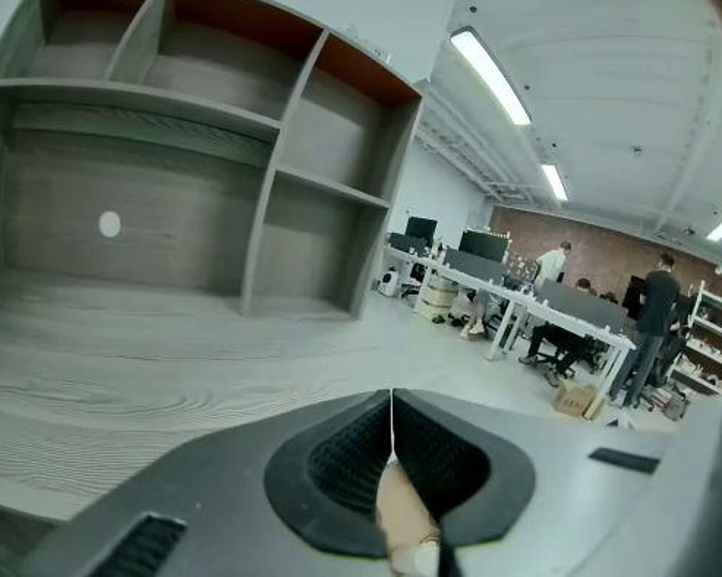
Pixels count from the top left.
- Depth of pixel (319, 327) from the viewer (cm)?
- About 43.8 centimeters.
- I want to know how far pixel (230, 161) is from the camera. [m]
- About 0.381 meters.
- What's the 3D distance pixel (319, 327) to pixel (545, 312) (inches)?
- About 80.1 inches.
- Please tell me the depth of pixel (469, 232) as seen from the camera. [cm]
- About 242.0 centimeters.
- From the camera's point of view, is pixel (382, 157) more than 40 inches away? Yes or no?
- No.
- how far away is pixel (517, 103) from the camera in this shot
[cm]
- About 125.6 centimeters.
